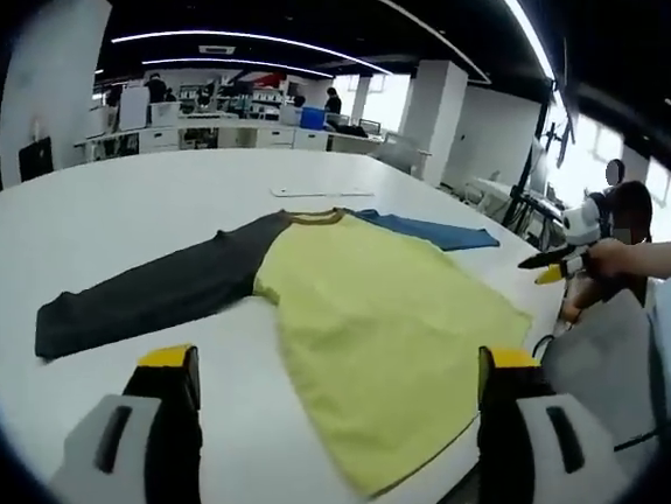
[request] How far does the camera sit from the large white table at pixel (126, 211)?
A: 35.9 cm
B: 59.4 cm
[reply] A
[request] Camera-to-pixel (397, 432) range?
A: 25.0 cm
B: 15.7 cm
[reply] B
[request] Can you tell how far the yellow-bodied raglan shirt at pixel (383, 322) is from the camera?
A: 50.4 cm
B: 14.4 cm
C: 94.5 cm
D: 26.9 cm
[reply] D
[request] Of pixel (142, 211) and pixel (266, 131), which is a longer way from the camera?
A: pixel (266, 131)
B: pixel (142, 211)
[reply] A
[request] Is pixel (376, 161) more distant from the camera than 200 cm?
A: Yes
B: No
[reply] B
